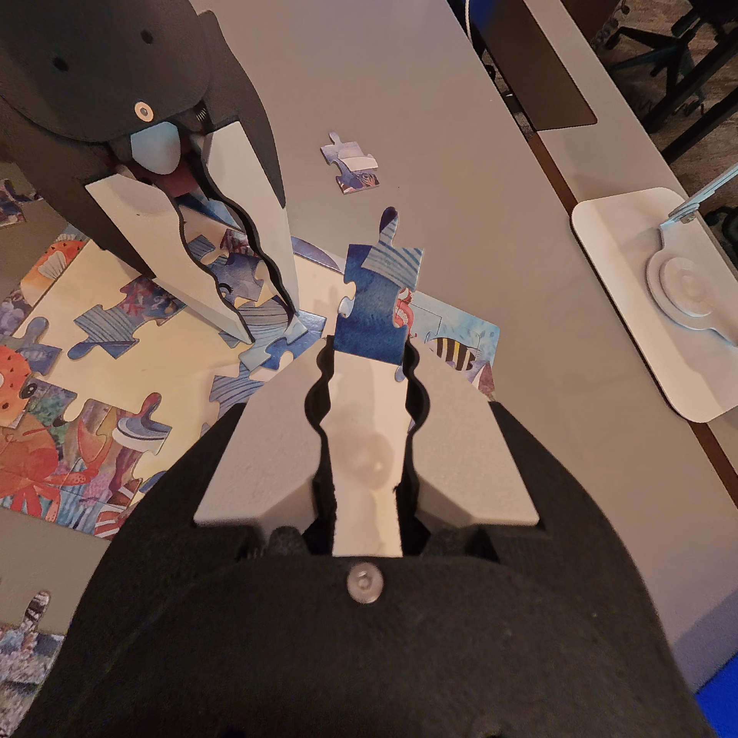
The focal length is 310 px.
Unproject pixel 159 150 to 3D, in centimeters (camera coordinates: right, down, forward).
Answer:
(-9.9, -10.3, 14.6)

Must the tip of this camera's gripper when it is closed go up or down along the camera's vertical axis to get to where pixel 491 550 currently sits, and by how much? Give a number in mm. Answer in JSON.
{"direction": "down", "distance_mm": 50}

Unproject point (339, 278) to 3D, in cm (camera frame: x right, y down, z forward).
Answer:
(-2.2, -6.8, 23.1)

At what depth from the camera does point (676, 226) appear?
31.9 cm

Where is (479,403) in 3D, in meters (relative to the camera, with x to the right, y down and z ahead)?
(0.034, 0.010, 0.094)

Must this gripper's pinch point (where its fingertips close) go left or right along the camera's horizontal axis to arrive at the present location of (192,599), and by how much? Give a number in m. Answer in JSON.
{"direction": "left", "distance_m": 0.027}

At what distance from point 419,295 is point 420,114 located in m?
0.192

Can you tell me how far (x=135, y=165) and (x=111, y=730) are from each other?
8.02 inches

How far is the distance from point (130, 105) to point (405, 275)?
0.123 m

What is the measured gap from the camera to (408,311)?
0.236 metres

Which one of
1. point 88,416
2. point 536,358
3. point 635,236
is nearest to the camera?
point 88,416

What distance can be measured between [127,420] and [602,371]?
0.344 m

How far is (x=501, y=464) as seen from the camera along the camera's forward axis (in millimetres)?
74

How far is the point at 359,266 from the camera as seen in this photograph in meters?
0.132

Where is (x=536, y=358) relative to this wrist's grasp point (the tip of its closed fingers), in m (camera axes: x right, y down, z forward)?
(0.134, 0.007, 0.096)

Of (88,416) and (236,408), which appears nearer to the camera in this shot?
(236,408)

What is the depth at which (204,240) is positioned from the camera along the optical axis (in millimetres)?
216

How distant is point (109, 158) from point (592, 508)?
203 millimetres

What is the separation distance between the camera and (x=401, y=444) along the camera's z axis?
8.18 inches

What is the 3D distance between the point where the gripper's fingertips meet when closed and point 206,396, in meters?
0.112

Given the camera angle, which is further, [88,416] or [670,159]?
[670,159]

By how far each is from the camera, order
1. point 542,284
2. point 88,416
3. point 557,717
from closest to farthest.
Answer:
point 557,717 < point 88,416 < point 542,284

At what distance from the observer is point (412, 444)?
80 millimetres

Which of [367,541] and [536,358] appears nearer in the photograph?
[367,541]

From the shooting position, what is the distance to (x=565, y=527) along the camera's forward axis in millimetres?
61

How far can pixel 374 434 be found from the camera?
20.6cm

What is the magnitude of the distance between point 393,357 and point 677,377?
0.295 meters
